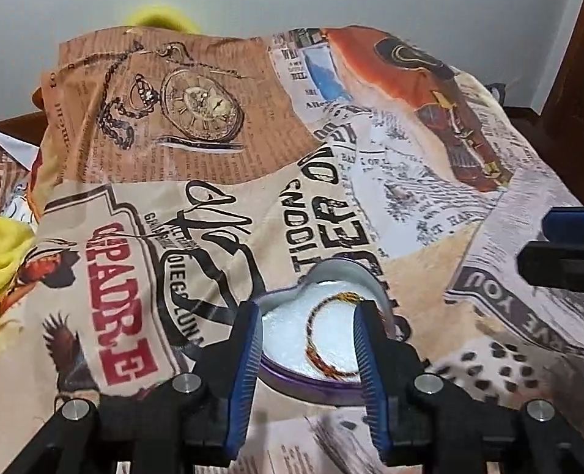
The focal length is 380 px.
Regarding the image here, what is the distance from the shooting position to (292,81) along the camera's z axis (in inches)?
24.76

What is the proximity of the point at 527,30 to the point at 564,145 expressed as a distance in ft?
2.221

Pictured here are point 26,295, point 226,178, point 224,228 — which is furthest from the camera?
point 226,178

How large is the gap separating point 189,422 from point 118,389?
0.580 feet

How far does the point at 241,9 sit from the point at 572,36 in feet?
5.732

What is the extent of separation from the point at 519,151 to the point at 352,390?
1.578 ft

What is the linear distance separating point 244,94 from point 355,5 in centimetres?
99.2

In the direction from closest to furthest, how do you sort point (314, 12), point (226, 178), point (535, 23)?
point (226, 178)
point (314, 12)
point (535, 23)

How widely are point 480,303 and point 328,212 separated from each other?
15.6cm

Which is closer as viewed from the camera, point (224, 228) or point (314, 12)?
point (224, 228)

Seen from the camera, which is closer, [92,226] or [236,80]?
[92,226]

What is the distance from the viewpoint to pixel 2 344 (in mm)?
210

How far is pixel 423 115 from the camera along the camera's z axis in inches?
21.71

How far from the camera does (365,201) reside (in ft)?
1.157

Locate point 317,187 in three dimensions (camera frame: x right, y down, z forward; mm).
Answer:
(23, -46, 348)

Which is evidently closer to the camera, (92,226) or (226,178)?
(92,226)

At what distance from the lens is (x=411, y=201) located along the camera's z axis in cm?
34.1

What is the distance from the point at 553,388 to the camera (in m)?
0.184

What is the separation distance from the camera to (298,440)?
0.676 ft

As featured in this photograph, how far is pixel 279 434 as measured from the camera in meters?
0.208

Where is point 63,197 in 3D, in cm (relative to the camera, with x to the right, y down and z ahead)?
(-26.6, -4.2, 37.7)

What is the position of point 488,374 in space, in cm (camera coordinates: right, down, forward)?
(11.9, 8.6, 19.6)

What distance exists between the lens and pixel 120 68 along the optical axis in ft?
1.423
